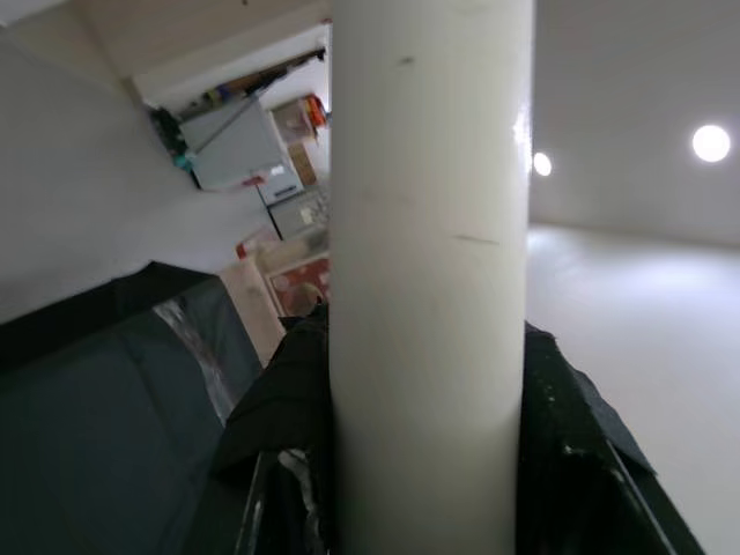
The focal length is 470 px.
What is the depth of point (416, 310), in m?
0.060
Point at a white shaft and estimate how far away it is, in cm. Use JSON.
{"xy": [430, 80], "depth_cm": 5.9}
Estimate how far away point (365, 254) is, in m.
0.062
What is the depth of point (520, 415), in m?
0.068
